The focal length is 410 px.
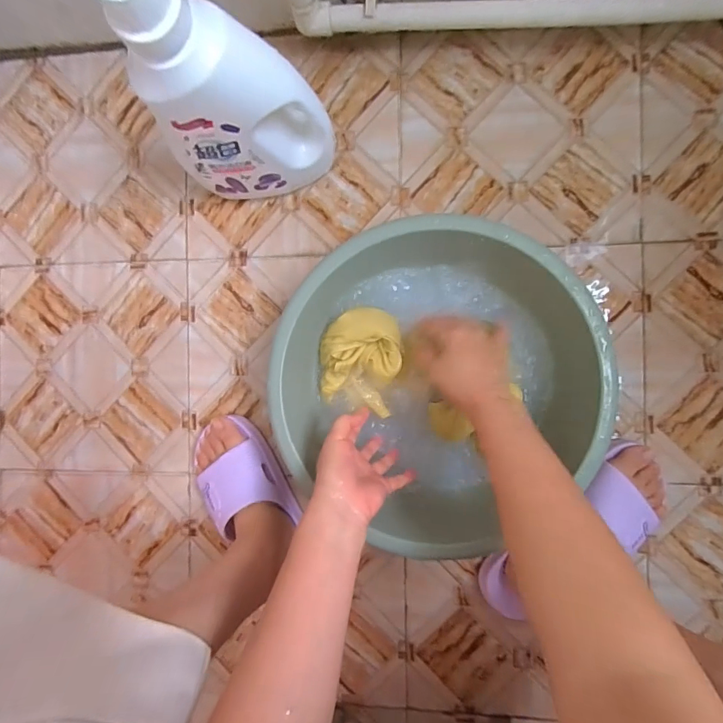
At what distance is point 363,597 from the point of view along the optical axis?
54.2 cm

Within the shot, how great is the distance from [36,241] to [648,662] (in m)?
0.805

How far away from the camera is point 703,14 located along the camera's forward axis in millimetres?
467

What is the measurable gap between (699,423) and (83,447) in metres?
0.821

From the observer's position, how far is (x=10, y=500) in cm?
60.0

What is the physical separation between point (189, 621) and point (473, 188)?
0.562 metres

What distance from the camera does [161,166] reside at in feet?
1.866

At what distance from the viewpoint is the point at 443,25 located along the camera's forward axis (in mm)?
508

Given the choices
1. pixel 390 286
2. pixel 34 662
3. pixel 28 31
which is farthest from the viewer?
pixel 28 31

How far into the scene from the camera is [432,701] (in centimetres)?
52.7

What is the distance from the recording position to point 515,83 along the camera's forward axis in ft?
1.703

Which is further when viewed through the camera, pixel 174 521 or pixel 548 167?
pixel 174 521

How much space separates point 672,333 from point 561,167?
0.246 metres

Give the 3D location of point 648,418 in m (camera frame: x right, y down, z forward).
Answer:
(0.354, 0.071, 0.503)

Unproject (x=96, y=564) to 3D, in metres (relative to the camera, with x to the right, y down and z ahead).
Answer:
(-0.379, 0.290, 0.584)

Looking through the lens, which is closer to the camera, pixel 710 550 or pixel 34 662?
pixel 34 662

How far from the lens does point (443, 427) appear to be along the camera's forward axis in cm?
49.2

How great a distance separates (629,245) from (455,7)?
1.179 feet

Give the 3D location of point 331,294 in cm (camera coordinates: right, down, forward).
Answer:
(-3.6, -8.2, 50.1)

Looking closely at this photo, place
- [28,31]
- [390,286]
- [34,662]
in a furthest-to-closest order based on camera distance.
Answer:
[28,31] → [390,286] → [34,662]

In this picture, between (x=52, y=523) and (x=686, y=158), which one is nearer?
(x=686, y=158)

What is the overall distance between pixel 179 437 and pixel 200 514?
0.364 feet

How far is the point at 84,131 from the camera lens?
0.581 metres
